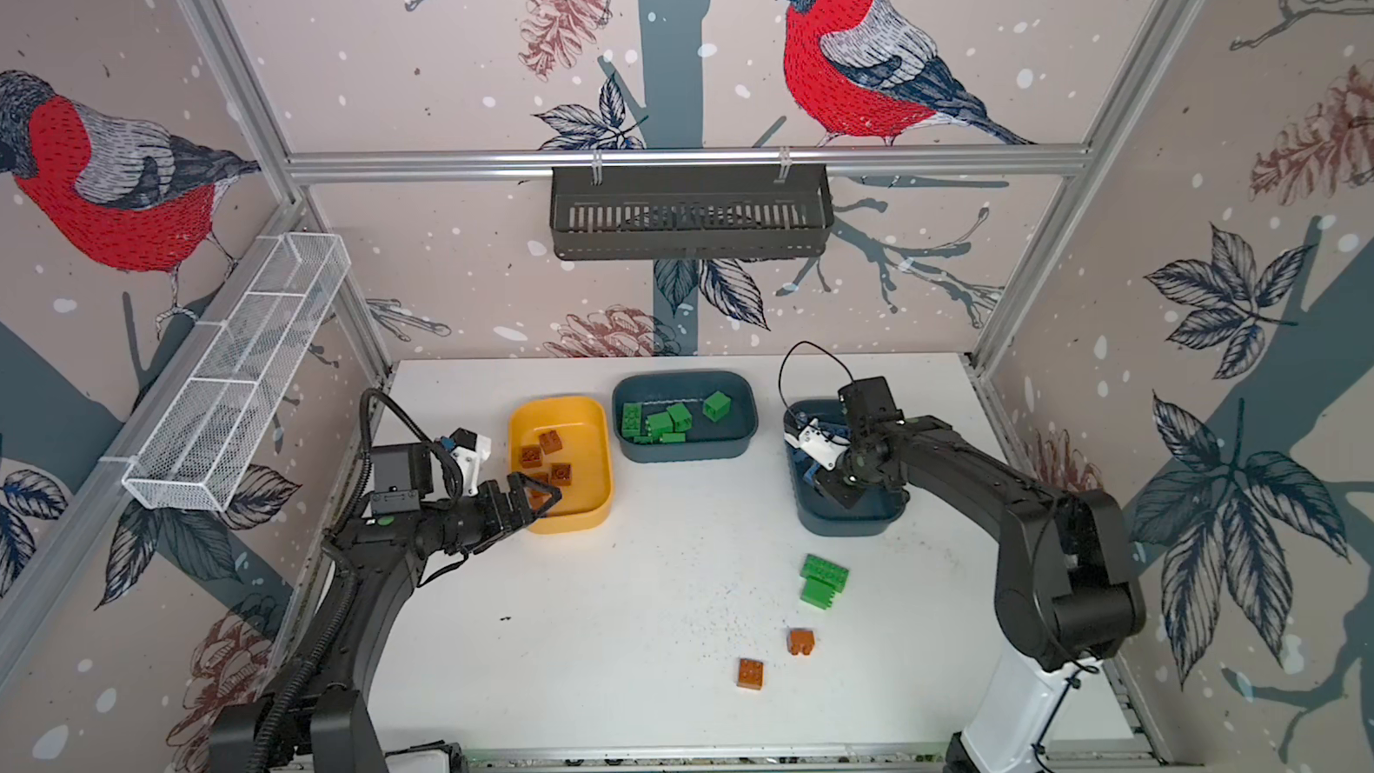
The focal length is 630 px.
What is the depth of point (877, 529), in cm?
100.8
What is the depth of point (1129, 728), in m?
0.813
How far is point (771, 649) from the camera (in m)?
0.878
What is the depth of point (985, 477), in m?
0.596
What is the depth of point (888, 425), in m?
0.730
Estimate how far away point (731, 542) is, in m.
0.990
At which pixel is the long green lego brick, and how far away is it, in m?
(632, 411), 1.144 m
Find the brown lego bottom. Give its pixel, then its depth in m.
(751, 673), 0.840 m
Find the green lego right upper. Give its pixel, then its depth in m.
(823, 570), 0.942 m
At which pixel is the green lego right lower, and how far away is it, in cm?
(816, 593), 92.6 cm
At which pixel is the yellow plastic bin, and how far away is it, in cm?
(564, 442), 110.9 cm
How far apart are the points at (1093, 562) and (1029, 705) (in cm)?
14.2
